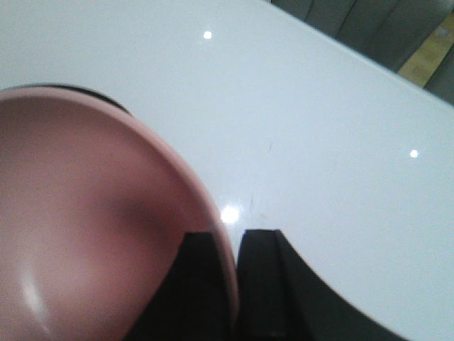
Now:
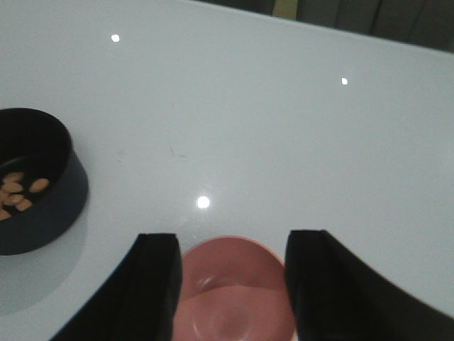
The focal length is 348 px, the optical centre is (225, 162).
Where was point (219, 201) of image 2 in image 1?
hidden
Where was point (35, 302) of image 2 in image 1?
out of view
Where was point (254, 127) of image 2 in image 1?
[363, 215]
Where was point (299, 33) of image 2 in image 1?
[445, 113]
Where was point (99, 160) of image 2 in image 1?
hidden
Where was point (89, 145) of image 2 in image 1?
hidden
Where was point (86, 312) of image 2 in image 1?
on the gripper
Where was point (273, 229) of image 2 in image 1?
out of view
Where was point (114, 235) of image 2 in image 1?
hidden
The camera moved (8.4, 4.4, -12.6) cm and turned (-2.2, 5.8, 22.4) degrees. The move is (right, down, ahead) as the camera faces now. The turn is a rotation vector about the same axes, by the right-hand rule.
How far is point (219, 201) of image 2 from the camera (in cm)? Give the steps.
In image 1: hidden, so can't triangulate
Estimated depth ≈ 47.7 cm
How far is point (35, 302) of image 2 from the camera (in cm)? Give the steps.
In image 1: out of view, so can't triangulate
Estimated depth ≈ 39.5 cm
